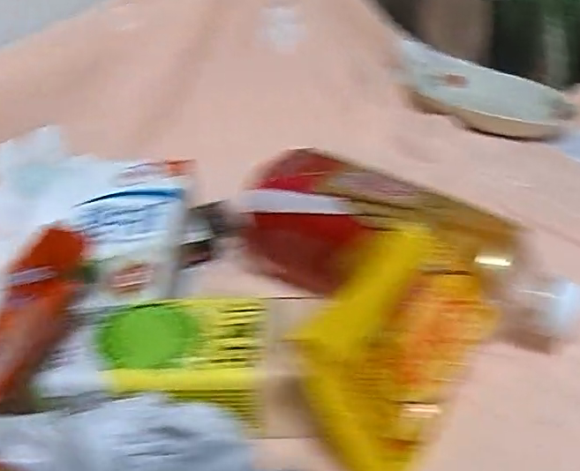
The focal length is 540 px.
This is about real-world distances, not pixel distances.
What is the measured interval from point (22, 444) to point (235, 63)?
1.234 ft

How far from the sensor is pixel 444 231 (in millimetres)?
244

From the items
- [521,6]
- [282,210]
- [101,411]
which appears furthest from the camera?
[521,6]

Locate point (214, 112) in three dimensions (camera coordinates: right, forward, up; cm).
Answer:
(-6.5, 46.1, 10.8)

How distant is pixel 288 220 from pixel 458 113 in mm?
283

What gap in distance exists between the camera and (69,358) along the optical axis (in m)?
0.214

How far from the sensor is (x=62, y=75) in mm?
415

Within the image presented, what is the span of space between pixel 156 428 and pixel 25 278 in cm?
9.4

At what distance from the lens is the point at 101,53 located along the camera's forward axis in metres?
0.435

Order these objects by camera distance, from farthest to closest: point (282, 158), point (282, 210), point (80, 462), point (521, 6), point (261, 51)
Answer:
1. point (521, 6)
2. point (261, 51)
3. point (282, 158)
4. point (282, 210)
5. point (80, 462)

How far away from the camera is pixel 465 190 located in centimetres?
39.1

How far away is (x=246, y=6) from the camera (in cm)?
46.6

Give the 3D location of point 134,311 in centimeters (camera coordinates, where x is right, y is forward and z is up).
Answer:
(-7.0, 23.6, -3.2)

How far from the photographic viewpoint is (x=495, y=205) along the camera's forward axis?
370 millimetres

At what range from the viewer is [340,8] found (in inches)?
20.03

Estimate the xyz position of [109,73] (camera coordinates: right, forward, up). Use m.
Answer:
(-0.153, 0.437, 0.144)

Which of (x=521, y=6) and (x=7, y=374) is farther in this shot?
(x=521, y=6)

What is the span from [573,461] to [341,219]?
0.157 m

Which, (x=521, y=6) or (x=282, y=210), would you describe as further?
(x=521, y=6)

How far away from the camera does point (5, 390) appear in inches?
7.63

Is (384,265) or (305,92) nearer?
(384,265)

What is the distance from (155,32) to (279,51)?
110mm

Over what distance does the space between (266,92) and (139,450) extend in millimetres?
353
